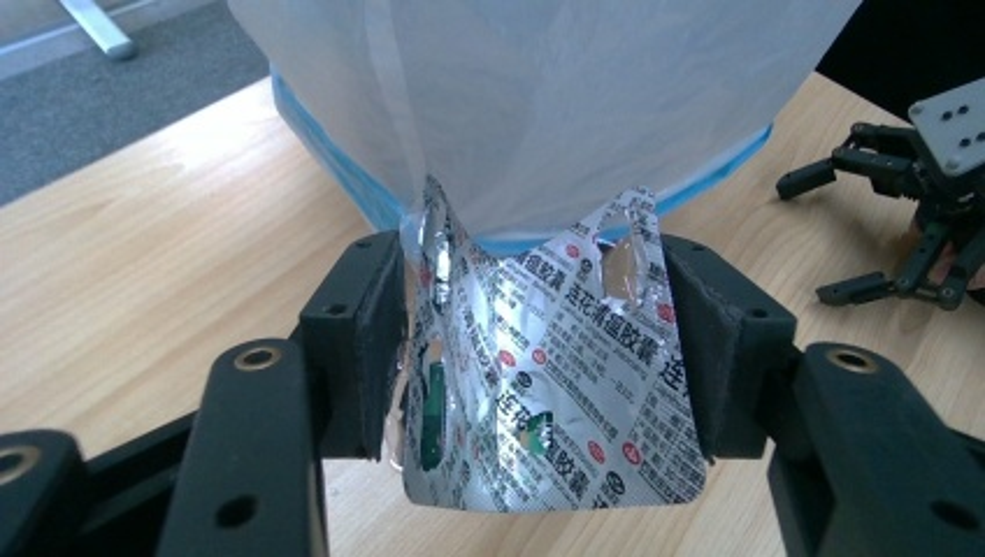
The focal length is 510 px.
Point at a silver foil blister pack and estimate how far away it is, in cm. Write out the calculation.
Position in the image: (549, 411)
Edges: (412, 343), (679, 355)
Size in the image = √((679 - 412)² + (355 - 343)²) = 267 px
True size ≈ 4.8 cm
Depth = focal length × true size / size in the image = 510 × 4.8 / 267 = 9.2 cm
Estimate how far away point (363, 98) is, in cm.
16.4
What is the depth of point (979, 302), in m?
0.376
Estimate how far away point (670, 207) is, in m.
0.255
